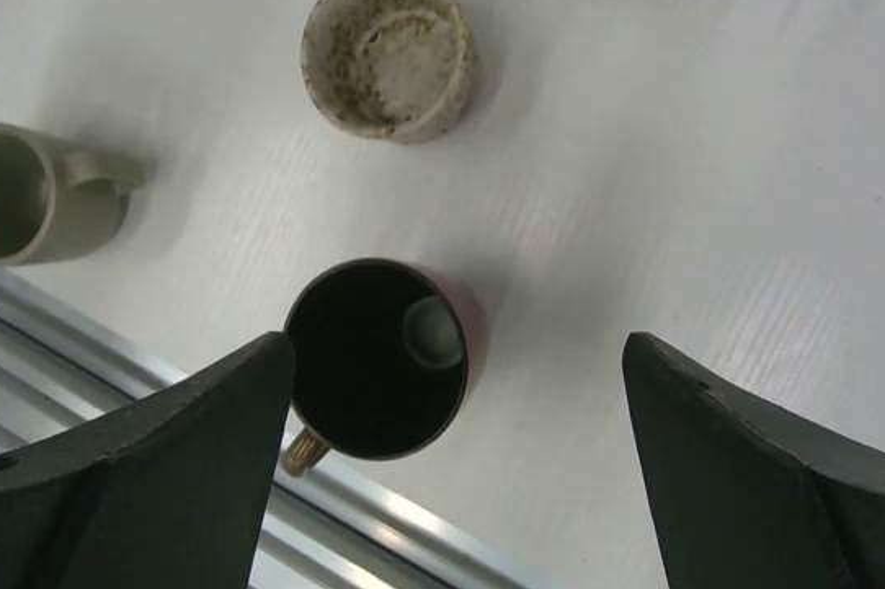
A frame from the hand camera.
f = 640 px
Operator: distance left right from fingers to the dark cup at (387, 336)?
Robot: Left: 3.3 centimeters.
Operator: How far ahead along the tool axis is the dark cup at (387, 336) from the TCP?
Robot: Roughly 7.2 centimeters.
